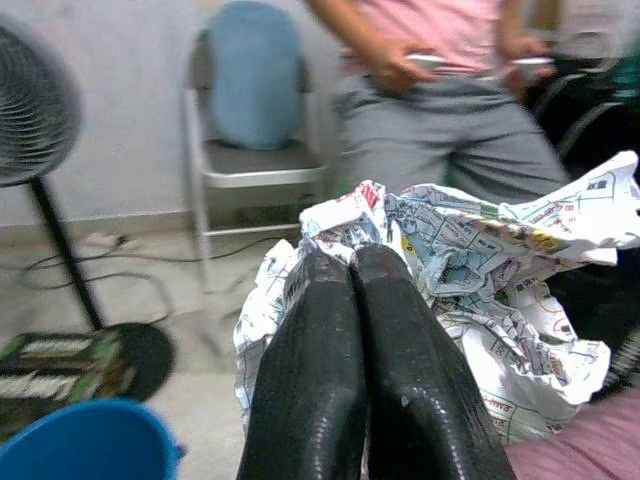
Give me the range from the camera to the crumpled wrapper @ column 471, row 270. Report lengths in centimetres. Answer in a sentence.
The depth of the crumpled wrapper @ column 471, row 270 is 11.8 cm.
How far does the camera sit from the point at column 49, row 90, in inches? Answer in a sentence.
Along the camera's viewing axis, the point at column 49, row 90 is 24.8 in out.
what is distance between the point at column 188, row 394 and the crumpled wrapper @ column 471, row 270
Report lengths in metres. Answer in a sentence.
From the point at column 188, row 394 to the crumpled wrapper @ column 471, row 270 it is 0.989 m.
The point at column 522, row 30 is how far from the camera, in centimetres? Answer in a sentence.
Relative to the camera, the point at column 522, row 30 sits at a depth of 84.2 cm.
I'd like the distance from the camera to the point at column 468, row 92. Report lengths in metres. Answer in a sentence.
Measured from the camera, the point at column 468, row 92 is 0.832 m away.
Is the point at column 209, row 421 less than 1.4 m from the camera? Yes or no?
yes
